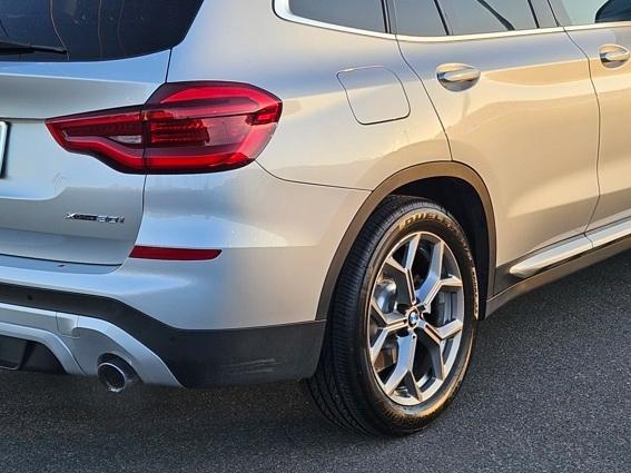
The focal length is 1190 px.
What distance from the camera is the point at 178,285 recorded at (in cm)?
331

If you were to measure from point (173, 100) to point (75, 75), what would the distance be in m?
0.32

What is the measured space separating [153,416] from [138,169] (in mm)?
1245

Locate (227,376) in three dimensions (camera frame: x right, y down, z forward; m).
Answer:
(-0.25, 0.41, 3.47)

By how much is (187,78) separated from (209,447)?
1.32m

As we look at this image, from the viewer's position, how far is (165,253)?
3.30 meters

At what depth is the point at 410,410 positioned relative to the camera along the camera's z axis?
3912mm

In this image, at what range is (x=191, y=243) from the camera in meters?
3.29

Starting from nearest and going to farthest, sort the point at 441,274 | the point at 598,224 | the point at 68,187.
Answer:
the point at 68,187, the point at 441,274, the point at 598,224

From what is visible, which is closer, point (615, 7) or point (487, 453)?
point (487, 453)

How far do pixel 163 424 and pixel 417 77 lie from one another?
1.48 metres

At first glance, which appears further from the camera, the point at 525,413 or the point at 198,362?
the point at 525,413

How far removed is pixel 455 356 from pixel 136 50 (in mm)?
1553

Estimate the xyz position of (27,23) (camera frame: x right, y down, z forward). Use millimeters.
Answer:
(-872, -642, 3559)

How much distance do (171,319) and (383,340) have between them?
0.79 m

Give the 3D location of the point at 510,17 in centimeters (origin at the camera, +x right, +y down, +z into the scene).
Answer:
(72, -81, 434)

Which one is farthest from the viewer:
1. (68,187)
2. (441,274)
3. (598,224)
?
(598,224)

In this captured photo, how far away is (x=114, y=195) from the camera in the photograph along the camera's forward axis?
3.32 m

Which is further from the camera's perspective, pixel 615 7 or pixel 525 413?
pixel 615 7

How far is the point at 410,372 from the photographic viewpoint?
393cm

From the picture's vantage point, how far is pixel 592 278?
18.5 feet

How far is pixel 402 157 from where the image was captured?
3690 mm

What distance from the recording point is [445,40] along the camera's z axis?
4014 millimetres
